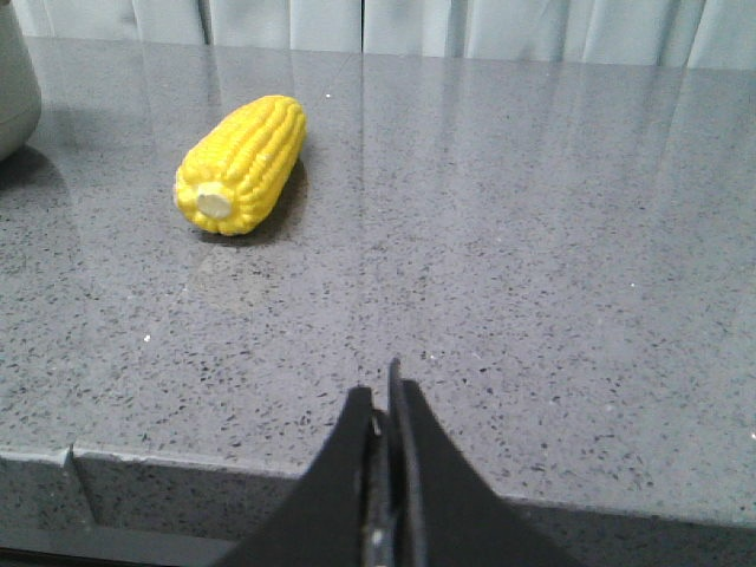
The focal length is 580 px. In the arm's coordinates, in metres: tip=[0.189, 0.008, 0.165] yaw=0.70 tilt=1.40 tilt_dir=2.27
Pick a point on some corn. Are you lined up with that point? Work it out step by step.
Corn: at (232, 176)
Spot straight below the gripper: below the image
Offset right in the image ≈ -0.073 m
Offset up in the image ≈ 0.184 m
Image right, in the arm's axes = (cos(yaw), sin(yaw)) = (cos(0.70), sin(0.70)) = (0.765, 0.644)
Image up, in the arm's axes = (-sin(yaw), cos(yaw)) = (-0.644, 0.765)
Move = offset right × image right + offset up × image up = -0.073 × (0.765, 0.644) + 0.184 × (-0.644, 0.765) = (-0.174, 0.094) m
Target = tip + move = (0.189, 0.008) + (-0.174, 0.094) = (0.015, 0.102) m
Length of the move = √((-0.174)² + 0.094²) = 0.198 m
Lined up (within 0.02 m)? 0.198 ≥ 0.02, so no
